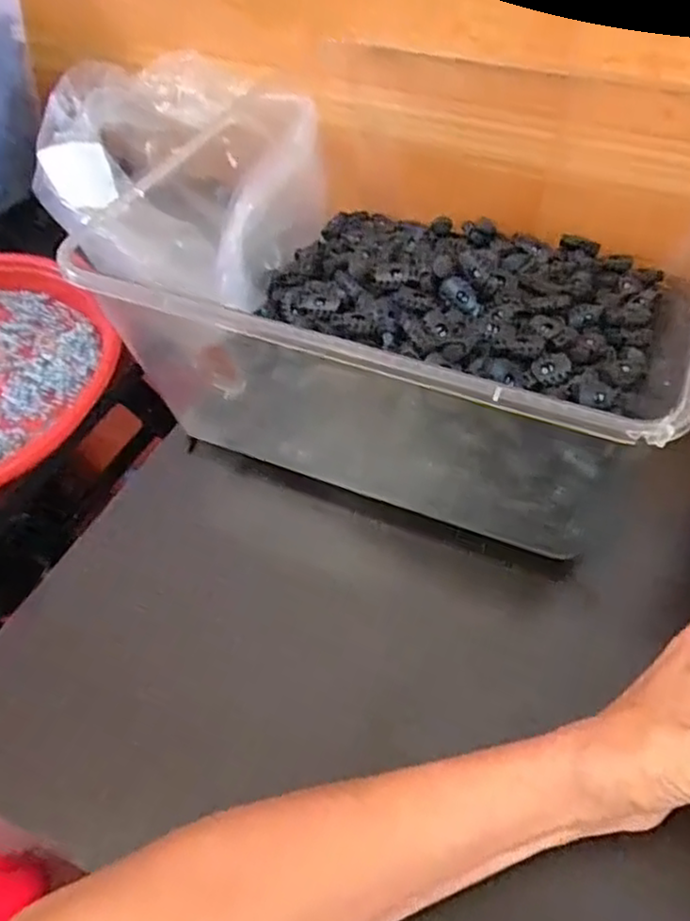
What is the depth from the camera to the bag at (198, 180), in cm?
54.0
